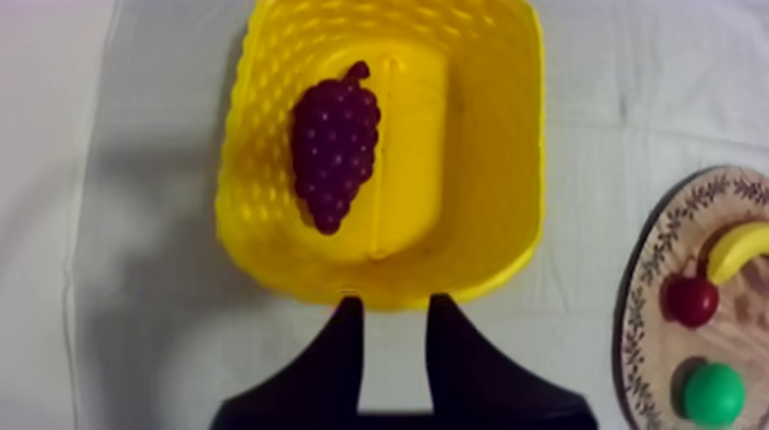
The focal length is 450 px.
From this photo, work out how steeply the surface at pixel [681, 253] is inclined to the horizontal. Roughly 6°
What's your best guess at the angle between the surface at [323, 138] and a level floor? Roughly 13°
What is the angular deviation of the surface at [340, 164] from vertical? Roughly 72°
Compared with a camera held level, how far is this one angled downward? Roughly 85°
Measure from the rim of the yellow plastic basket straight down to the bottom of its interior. Roughly 10.9 cm
